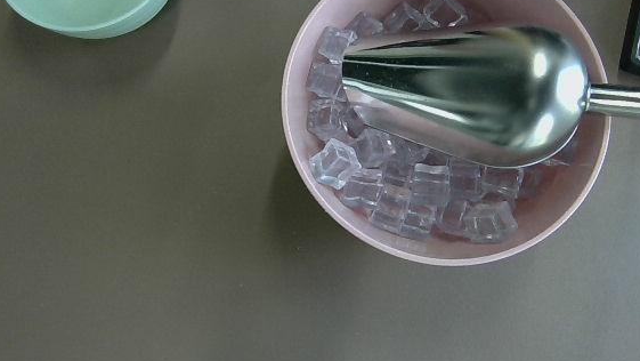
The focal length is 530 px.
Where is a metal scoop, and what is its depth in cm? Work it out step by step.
Position in the image: (499, 96)
Edge pixels: (526, 26), (535, 163)
Size in pixels = sqrt((535 - 526)^2 + (163 - 26)^2) = 137 px
Real size: about 8.1 cm
Depth = focal length * real size / size in pixels = 530 * 8.1 / 137 = 31.3 cm
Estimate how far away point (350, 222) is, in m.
0.31
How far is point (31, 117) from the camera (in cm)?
41.0
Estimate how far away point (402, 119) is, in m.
0.33
